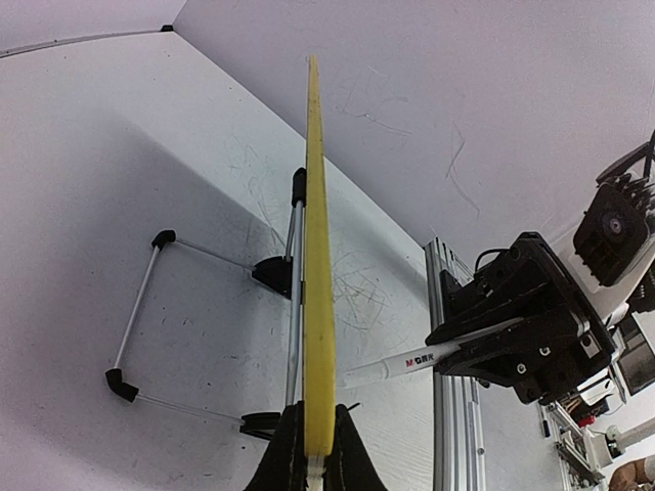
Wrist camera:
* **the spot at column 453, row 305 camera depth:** 58.6 cm
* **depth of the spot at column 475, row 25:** 50.3 cm
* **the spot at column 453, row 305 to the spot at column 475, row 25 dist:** 51.2 cm
